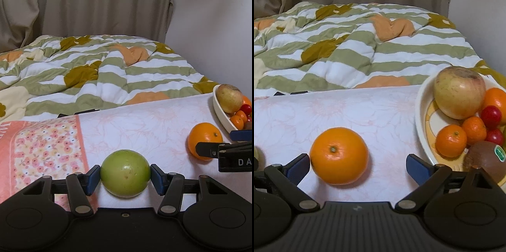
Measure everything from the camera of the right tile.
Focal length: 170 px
Judging by the image, how wide do you think the orange @ (339, 155) is in mm? A rough figure will do. about 56 millimeters
What depth does the camera see the orange @ (339, 155) at in mm? A rough figure will do. about 145 millimeters
